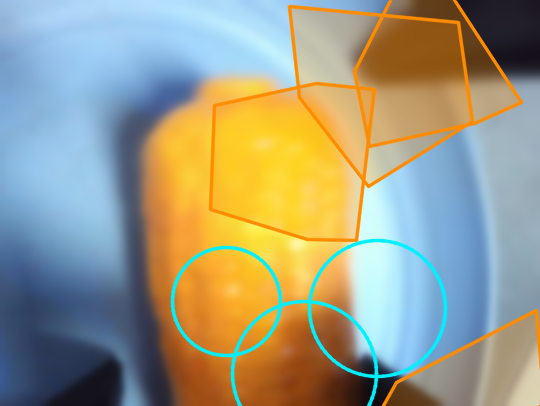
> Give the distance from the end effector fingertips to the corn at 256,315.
2.5 centimeters
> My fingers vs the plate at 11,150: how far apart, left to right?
6.1 centimeters to the left
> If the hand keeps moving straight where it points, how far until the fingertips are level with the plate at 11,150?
2.9 centimeters
